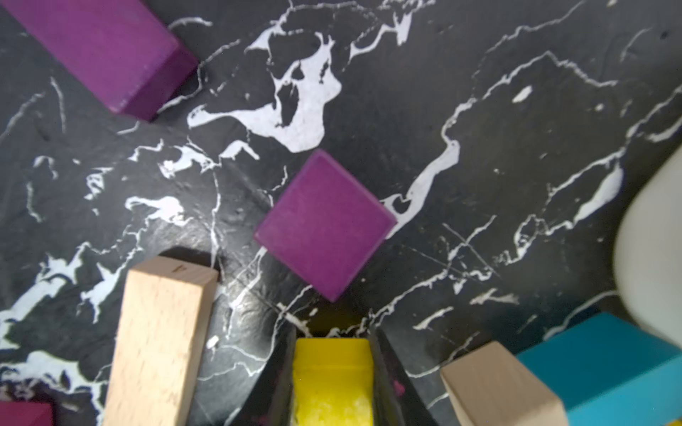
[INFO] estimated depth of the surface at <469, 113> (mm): 93
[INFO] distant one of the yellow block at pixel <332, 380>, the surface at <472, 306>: surface at <472, 306>
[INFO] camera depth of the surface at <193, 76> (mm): 84
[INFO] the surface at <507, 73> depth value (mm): 92
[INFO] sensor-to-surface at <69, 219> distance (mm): 88
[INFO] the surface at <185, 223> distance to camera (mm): 91
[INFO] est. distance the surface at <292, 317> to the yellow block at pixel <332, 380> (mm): 30
